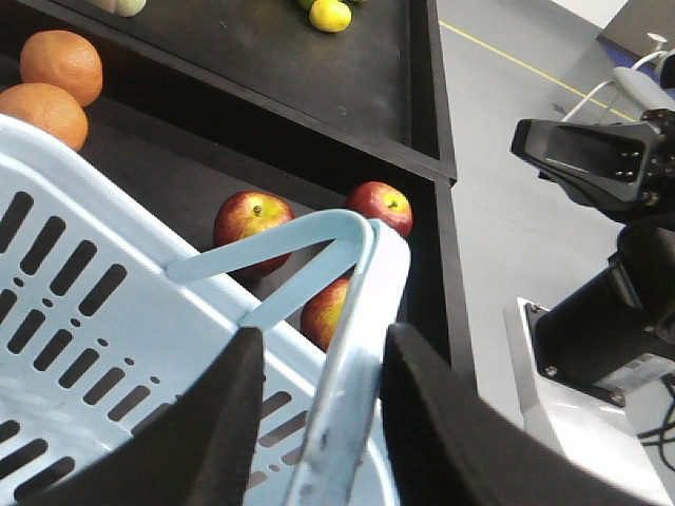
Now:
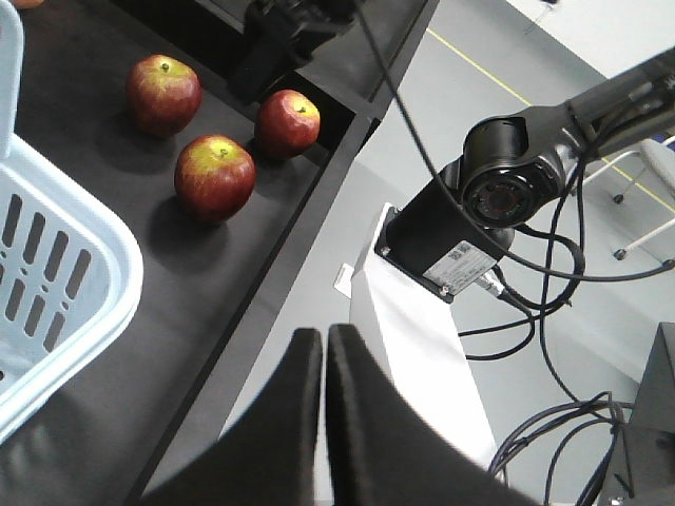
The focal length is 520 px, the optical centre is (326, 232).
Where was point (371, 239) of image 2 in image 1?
[528, 357]
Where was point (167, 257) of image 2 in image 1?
hidden
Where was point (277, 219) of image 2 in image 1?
hidden
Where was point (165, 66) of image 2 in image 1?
[256, 209]
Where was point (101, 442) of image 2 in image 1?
out of view
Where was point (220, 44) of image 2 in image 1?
[274, 137]
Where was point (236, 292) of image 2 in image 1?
hidden
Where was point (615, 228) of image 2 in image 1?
hidden
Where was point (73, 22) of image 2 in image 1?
[112, 154]
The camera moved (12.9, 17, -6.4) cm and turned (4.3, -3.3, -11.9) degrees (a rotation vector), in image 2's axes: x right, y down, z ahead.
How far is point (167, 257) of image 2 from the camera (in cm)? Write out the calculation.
Same point in image 1: hidden, so can't triangulate
Depth ≈ 47.8 cm
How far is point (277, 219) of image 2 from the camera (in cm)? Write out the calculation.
Same point in image 1: hidden, so can't triangulate
Depth ≈ 58.3 cm
